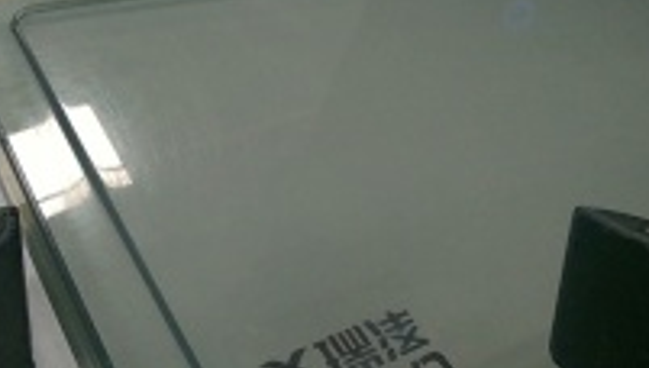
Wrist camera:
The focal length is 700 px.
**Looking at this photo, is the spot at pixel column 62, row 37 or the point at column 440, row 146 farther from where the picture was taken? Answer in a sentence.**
When the spot at pixel column 62, row 37 and the point at column 440, row 146 are compared by camera distance, the farther is the point at column 440, row 146.

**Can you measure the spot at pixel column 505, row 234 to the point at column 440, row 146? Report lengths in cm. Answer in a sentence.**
The distance of the spot at pixel column 505, row 234 from the point at column 440, row 146 is about 2.2 centimeters.

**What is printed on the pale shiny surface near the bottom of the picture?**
dark printed characters

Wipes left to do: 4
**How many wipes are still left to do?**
4 wipes

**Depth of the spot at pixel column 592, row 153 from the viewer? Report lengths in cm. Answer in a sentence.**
The camera is separated from the spot at pixel column 592, row 153 by 17.1 centimeters.

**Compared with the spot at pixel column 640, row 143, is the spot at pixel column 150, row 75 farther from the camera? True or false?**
False.

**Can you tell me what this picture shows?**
A close view of a pale, glassy surface with a rounded rim, a bright reflection at the left and dark printed characters near the bottom, between two dark gripper fingers.

